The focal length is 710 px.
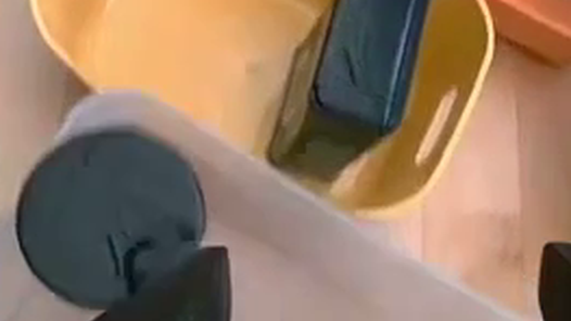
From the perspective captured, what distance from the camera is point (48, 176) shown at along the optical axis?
17.0 centimetres

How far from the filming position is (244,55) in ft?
0.998

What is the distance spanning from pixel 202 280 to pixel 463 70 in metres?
0.202

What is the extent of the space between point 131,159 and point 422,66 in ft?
0.524

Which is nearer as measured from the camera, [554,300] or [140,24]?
[554,300]

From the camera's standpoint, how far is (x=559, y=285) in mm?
99

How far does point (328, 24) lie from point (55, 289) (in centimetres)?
11.7

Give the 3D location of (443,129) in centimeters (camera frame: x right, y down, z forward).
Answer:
(5.9, -1.2, 26.1)

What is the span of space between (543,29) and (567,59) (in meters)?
0.030

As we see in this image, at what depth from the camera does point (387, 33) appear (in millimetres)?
228

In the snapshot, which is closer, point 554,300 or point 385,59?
point 554,300

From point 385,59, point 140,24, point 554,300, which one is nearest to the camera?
point 554,300

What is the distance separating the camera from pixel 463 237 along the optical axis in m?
0.306

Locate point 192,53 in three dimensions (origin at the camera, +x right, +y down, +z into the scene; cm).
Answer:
(-3.9, -4.5, 30.0)

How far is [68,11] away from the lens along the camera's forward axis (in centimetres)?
26.7

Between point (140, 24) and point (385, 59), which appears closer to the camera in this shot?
point (385, 59)

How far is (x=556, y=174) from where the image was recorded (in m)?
0.322

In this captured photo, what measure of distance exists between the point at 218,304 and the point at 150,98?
0.146 metres

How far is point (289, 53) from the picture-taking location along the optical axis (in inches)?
12.15

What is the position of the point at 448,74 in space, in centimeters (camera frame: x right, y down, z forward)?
(6.5, -3.4, 28.1)

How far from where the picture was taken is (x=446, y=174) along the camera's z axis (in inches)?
12.27

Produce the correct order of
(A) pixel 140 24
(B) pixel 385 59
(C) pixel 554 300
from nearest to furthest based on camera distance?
(C) pixel 554 300 → (B) pixel 385 59 → (A) pixel 140 24

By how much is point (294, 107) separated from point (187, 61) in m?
0.065
